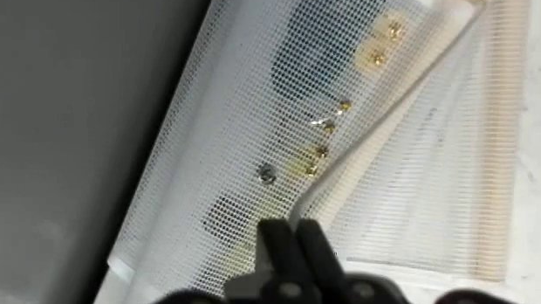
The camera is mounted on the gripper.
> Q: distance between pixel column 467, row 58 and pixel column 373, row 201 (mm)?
95 millimetres
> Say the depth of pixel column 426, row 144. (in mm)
390 millimetres
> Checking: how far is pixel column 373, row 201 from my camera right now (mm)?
395 millimetres
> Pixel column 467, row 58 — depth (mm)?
386 millimetres
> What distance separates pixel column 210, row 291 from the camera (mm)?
397 millimetres
